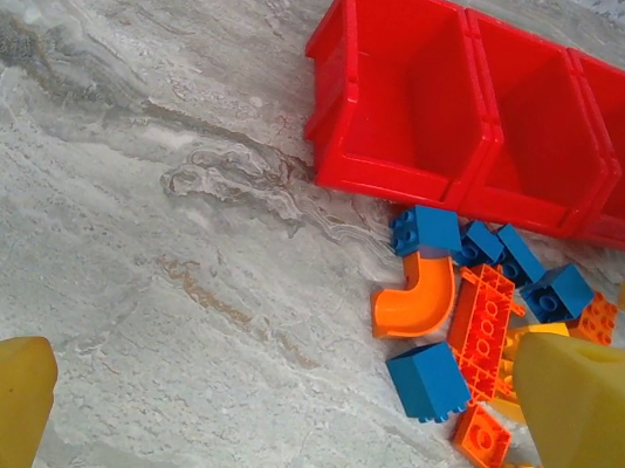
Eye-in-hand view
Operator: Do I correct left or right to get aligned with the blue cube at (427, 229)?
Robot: Right.
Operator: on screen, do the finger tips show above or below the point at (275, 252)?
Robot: Below.
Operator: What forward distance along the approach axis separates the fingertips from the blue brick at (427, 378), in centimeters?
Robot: 14.2cm.
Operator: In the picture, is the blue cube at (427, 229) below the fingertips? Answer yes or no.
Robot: No.
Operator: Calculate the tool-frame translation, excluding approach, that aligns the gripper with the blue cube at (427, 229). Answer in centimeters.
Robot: 10.9cm right and 10.2cm down.
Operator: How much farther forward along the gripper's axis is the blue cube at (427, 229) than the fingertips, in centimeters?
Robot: 22.6cm.
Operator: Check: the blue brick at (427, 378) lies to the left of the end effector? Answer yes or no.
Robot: No.
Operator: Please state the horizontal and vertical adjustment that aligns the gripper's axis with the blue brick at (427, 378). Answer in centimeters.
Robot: 9.3cm right and 16.2cm down.
